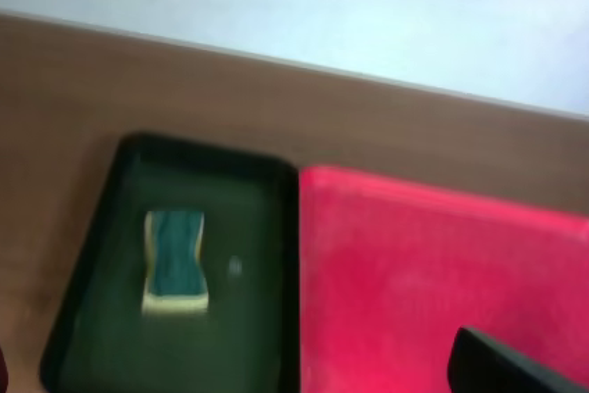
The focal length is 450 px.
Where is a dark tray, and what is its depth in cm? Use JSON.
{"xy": [203, 367], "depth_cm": 36.5}
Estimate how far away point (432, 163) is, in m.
0.583
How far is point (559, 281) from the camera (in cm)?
49.2
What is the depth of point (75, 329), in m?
0.364
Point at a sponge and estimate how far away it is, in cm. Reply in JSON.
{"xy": [175, 292], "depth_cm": 37.2}
